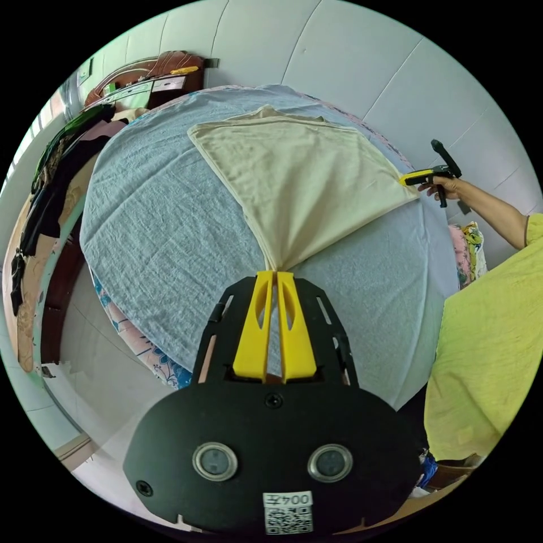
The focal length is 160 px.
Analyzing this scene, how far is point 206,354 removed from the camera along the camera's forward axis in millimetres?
66

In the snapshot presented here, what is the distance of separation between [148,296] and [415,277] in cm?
58.5

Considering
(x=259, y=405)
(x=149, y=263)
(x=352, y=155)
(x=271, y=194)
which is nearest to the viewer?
(x=259, y=405)

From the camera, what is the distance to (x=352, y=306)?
0.26 meters

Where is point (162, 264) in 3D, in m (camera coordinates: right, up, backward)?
(-0.163, 0.018, -0.202)

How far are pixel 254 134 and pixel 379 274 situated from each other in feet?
1.52

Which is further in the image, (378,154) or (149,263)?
(378,154)

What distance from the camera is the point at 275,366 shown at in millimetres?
203

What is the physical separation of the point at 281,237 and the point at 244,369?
202mm

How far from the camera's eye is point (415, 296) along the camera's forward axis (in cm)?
31.3

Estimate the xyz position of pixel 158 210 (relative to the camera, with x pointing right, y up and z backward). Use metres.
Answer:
(-0.201, 0.116, -0.222)

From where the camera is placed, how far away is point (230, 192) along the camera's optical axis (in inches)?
10.39

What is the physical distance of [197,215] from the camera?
237 mm

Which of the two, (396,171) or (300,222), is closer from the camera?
(300,222)

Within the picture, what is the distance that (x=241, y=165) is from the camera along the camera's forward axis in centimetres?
26.7

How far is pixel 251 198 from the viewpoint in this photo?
0.782 ft

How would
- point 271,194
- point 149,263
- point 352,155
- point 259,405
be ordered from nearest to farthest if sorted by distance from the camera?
point 259,405 → point 149,263 → point 271,194 → point 352,155

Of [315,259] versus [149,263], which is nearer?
[149,263]

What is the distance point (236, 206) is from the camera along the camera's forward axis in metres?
0.26

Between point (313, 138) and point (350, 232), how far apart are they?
0.36m

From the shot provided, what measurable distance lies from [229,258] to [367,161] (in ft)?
2.10

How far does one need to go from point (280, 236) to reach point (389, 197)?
0.45m

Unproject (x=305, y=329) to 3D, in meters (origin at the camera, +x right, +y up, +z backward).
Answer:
(0.017, -0.027, -0.078)
